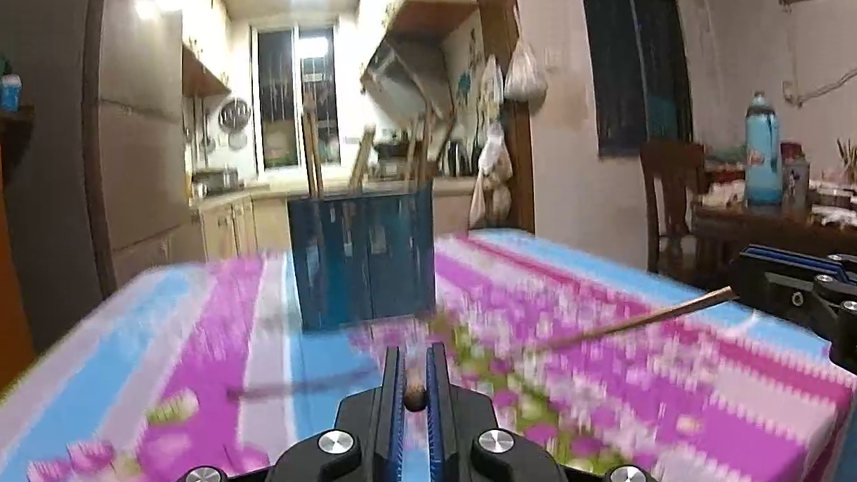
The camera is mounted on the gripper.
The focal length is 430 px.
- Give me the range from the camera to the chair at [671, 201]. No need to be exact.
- 185cm
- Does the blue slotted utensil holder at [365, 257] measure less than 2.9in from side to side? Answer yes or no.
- No
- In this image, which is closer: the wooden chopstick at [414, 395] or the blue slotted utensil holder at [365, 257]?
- The wooden chopstick
